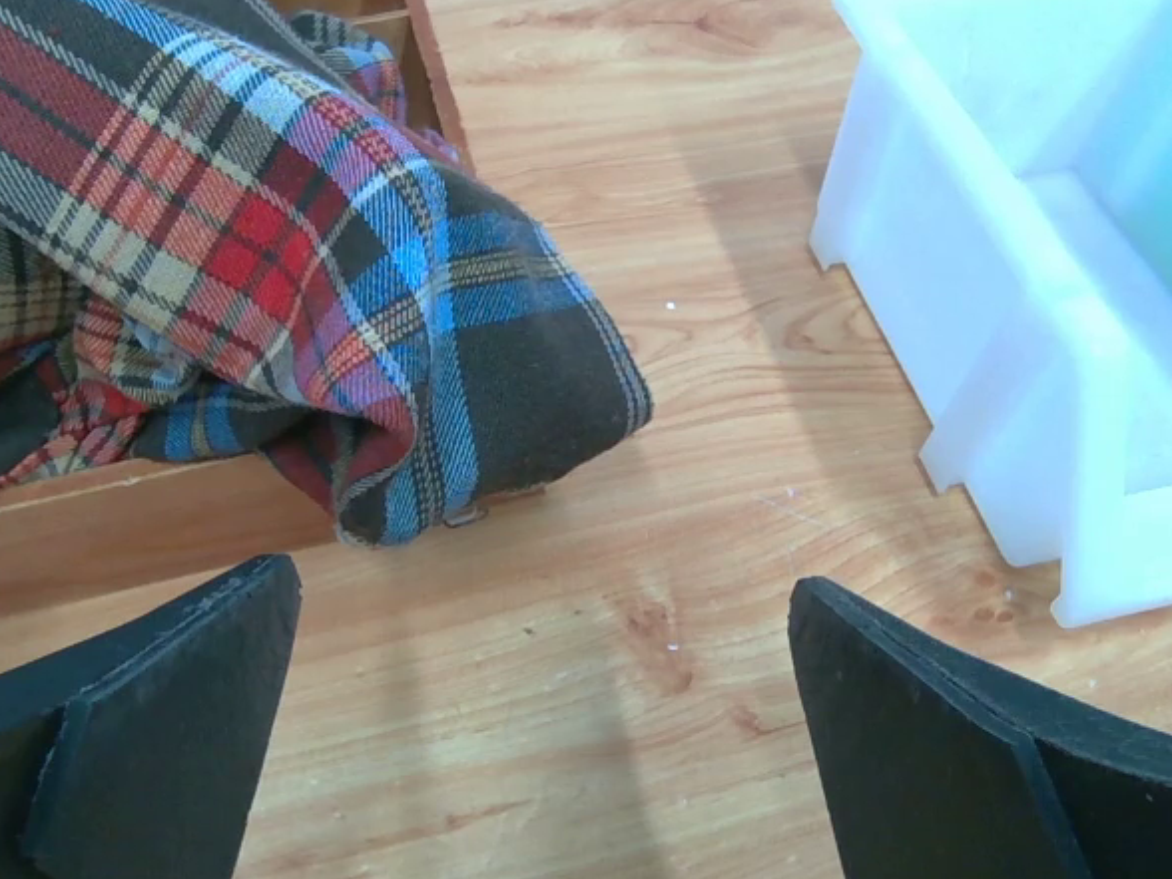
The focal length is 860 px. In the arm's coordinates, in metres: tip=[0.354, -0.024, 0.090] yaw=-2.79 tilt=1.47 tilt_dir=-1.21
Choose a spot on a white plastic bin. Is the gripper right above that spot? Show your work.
White plastic bin: pixel (1099, 222)
Going straight down, the gripper lands at: (562, 734)
Error right in the picture ≈ 0.186 m
Error up in the picture ≈ 0.180 m
Picture right, in the arm's axes = (cos(yaw), sin(yaw)) = (cos(-2.79), sin(-2.79)) = (-0.939, -0.344)
Picture up, in the arm's axes = (-sin(yaw), cos(yaw)) = (0.344, -0.939)
Move = error right × picture right + error up × picture up = 0.186 × (-0.939, -0.344) + 0.180 × (0.344, -0.939) = (-0.113, -0.233) m
New position = tip + move = (0.354, -0.024) + (-0.113, -0.233) = (0.241, -0.257) m
Length of the move = √((-0.113)² + (-0.233)²) = 0.259 m
Lined up (within 0.02 m)? 0.259 ≥ 0.02, so no
